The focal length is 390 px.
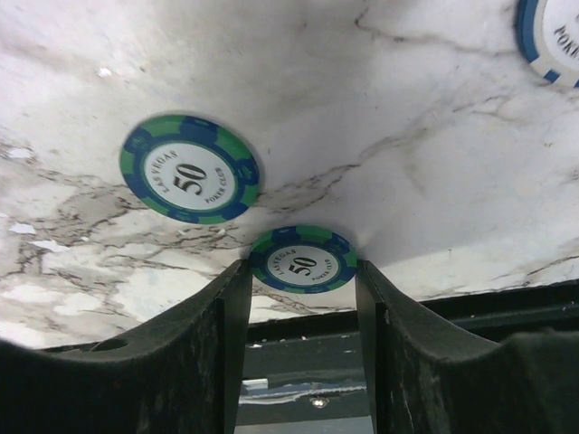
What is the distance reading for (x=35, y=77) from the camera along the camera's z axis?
0.10 metres

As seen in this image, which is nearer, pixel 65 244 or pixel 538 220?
pixel 538 220

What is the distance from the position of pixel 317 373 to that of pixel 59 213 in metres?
0.16

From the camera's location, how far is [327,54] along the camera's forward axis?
0.09m

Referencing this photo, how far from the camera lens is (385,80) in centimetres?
9.4

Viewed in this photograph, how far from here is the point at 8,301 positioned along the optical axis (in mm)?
184

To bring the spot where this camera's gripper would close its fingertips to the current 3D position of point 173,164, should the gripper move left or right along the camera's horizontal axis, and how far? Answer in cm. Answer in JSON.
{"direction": "left", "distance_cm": 4.0}

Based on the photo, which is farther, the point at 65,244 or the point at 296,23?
the point at 65,244

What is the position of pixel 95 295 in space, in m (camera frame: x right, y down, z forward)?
(-0.084, 0.034, 0.176)

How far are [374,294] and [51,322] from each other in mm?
169

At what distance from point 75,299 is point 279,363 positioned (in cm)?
10.9

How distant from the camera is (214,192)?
4.81 inches

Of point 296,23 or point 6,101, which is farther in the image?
point 6,101

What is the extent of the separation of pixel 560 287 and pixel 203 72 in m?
0.17

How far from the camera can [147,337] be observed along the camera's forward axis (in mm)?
80

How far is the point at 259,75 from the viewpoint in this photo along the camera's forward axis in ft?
0.31

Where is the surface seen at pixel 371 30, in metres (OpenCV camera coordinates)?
(0.018, -0.041, 0.085)

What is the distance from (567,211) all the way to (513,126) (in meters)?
0.04

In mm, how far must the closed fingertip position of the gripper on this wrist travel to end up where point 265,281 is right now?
19

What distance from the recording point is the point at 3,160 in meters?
0.12

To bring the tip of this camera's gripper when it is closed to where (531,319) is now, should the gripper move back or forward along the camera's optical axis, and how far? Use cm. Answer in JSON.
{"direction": "forward", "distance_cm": 2.0}

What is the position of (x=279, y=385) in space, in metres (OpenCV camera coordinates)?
(-0.006, 0.105, 0.245)

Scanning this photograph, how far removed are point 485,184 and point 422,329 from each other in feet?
0.19

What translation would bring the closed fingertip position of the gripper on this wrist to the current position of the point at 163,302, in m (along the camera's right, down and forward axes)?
(-0.062, 0.018, 0.028)

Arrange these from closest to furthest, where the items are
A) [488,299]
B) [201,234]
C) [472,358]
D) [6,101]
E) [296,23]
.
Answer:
[472,358] → [296,23] → [6,101] → [201,234] → [488,299]

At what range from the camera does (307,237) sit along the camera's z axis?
13.6cm

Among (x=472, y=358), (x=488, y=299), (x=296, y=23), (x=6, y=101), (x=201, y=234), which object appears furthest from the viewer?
(x=488, y=299)
